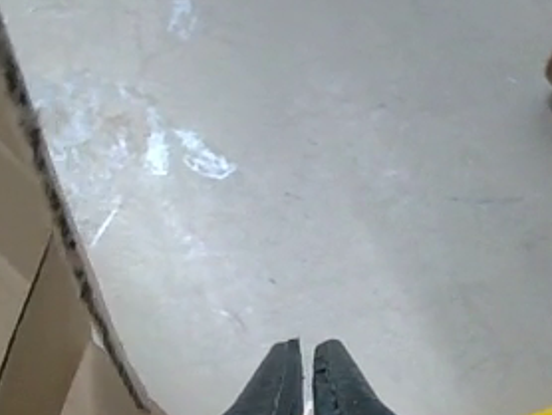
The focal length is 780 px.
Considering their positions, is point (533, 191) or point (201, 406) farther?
point (533, 191)

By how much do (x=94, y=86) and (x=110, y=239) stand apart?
7.7 cm

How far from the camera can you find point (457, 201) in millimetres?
315

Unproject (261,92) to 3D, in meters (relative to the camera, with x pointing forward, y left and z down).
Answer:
(0.348, 0.006, -0.050)

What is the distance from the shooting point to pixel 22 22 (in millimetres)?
378

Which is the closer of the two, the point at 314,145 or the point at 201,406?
the point at 201,406

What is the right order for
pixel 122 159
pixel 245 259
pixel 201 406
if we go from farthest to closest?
pixel 122 159, pixel 245 259, pixel 201 406

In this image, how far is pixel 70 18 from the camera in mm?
376

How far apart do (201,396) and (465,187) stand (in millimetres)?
135

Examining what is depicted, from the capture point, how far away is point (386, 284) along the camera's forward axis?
11.92 inches

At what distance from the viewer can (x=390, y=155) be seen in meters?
0.328

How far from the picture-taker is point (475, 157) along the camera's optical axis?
1.062ft

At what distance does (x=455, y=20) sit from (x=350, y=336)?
0.155 m

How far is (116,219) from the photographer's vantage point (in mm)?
327

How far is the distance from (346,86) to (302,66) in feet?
0.072

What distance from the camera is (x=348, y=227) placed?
31.5 cm

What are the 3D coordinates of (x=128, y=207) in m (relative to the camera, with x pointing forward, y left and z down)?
(0.329, 0.061, 0.000)

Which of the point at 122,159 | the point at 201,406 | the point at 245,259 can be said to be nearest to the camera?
the point at 201,406

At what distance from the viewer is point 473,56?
346 mm

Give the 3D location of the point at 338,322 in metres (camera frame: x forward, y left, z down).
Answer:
(0.298, -0.024, 0.044)

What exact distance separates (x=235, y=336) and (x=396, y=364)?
62mm

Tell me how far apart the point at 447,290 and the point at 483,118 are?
0.080m

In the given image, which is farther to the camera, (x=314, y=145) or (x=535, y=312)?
(x=314, y=145)
